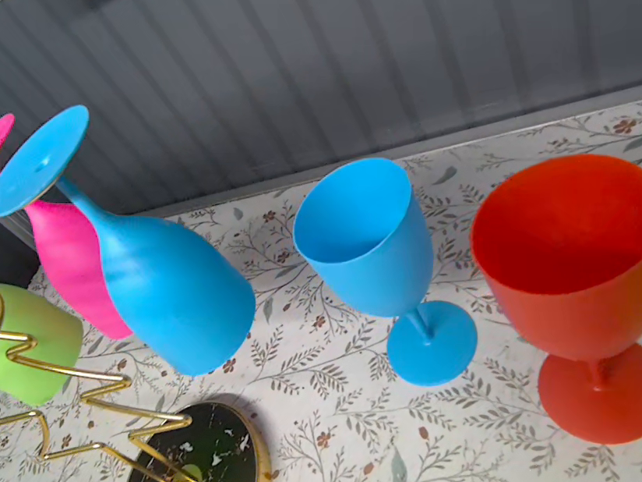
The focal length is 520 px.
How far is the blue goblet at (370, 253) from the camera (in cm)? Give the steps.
Real size ≈ 18.5 cm
Opposite edges: (333, 171), (430, 385)
Apparent size = √((430 - 333)² + (385 - 171)²) = 235 px
Depth = focal length × real size / apparent size = 520 × 18.5 / 235 = 40.9 cm
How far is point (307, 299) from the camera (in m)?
0.549
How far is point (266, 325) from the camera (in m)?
0.560
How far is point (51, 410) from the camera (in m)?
0.686
